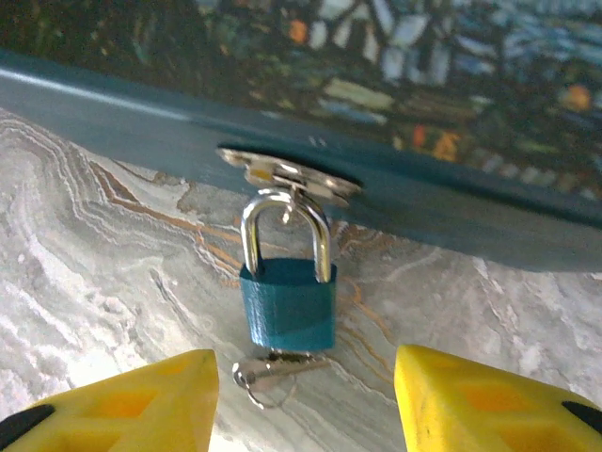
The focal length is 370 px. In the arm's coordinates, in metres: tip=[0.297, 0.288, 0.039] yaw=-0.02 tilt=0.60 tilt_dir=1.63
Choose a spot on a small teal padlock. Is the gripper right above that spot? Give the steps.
Small teal padlock: pixel (289, 294)
Spot straight below the gripper: (309, 350)
Error right in the image ≈ -0.004 m
Error up in the image ≈ 0.019 m
Image right, in the arm's axes = (cos(yaw), sin(yaw)) = (cos(-0.02), sin(-0.02)) = (1.000, -0.020)
Image up, in the arm's axes = (-sin(yaw), cos(yaw)) = (0.020, 1.000)
Move = error right · image right + error up · image up = -0.004 · (1.000, -0.020) + 0.019 · (0.020, 1.000) = (-0.004, 0.019) m
New position = tip + move = (0.297, 0.288) + (-0.004, 0.019) = (0.293, 0.307) m
Length of the move = √((-0.004)² + 0.019²) = 0.019 m
Lined up (within 0.02 m)? 0.019 < 0.02, so yes
